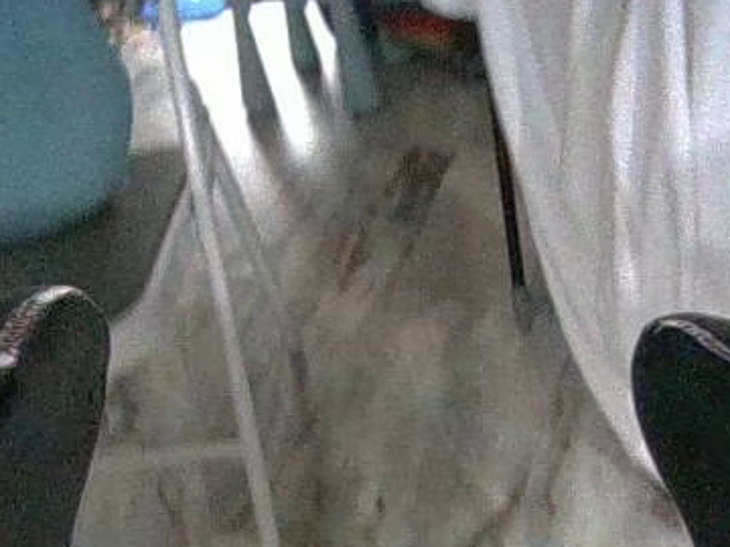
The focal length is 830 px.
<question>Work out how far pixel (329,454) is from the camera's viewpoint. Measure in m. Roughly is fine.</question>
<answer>around 1.04 m</answer>
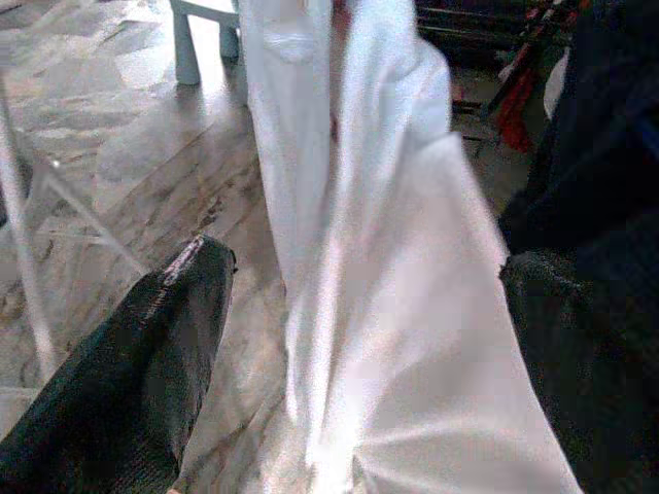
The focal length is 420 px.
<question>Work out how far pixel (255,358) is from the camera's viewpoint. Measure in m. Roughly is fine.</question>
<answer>around 0.84 m</answer>
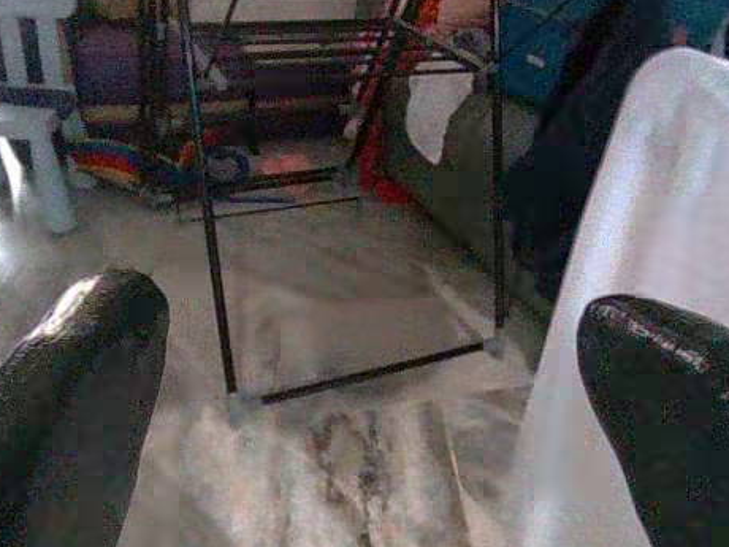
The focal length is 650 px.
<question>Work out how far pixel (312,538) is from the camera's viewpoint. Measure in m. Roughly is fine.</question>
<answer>around 0.94 m</answer>
